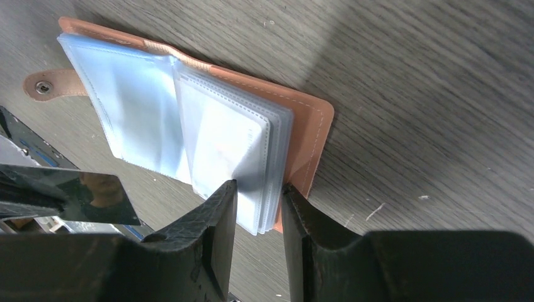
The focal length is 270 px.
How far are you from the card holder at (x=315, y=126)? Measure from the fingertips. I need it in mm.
51

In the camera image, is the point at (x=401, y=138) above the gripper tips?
yes

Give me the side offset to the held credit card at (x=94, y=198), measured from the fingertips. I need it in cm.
9.6 left

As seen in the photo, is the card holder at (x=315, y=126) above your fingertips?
yes

